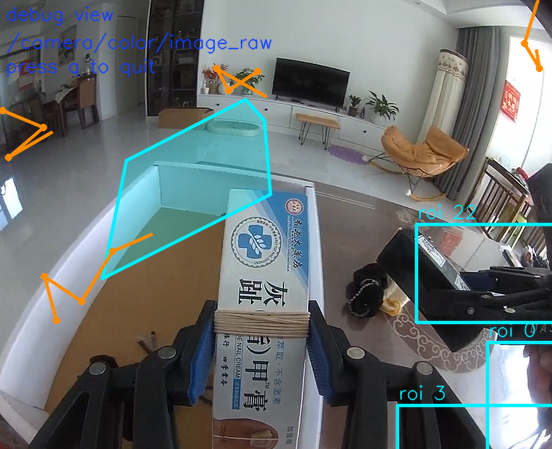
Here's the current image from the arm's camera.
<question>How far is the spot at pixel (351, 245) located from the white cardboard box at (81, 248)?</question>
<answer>Roughly 18.9 inches</answer>
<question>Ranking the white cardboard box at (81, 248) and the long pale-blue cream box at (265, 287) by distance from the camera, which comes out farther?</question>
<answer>The white cardboard box</answer>
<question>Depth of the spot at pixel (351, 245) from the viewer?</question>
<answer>Roughly 18.8 inches</answer>
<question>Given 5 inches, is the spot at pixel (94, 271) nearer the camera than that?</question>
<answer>No</answer>
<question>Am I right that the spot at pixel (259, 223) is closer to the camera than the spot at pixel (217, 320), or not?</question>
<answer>No</answer>
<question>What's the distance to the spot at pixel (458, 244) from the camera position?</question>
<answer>Roughly 22.9 inches</answer>
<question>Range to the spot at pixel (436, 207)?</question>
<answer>Roughly 77.8 inches</answer>
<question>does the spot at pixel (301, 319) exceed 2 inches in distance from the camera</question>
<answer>Yes</answer>
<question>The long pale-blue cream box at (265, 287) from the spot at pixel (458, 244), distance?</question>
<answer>Roughly 29.2 inches</answer>
